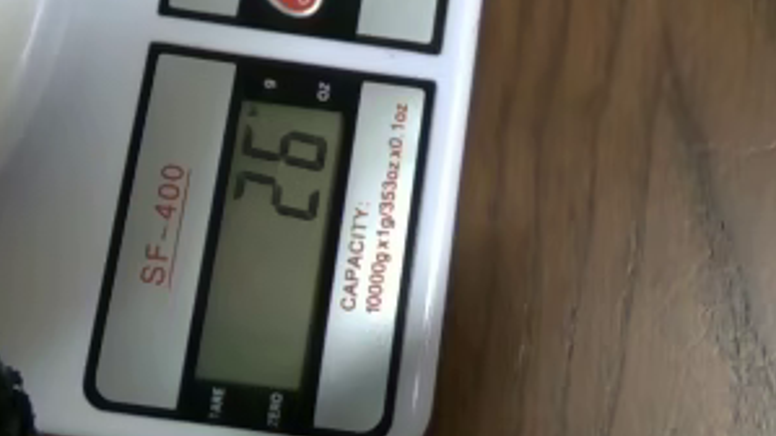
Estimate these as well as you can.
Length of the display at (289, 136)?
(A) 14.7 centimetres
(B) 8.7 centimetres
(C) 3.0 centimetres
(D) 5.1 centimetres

(D) 5.1 centimetres

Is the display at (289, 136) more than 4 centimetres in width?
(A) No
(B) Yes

(A) No

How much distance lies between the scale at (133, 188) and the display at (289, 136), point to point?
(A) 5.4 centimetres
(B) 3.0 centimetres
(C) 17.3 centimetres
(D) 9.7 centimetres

(B) 3.0 centimetres

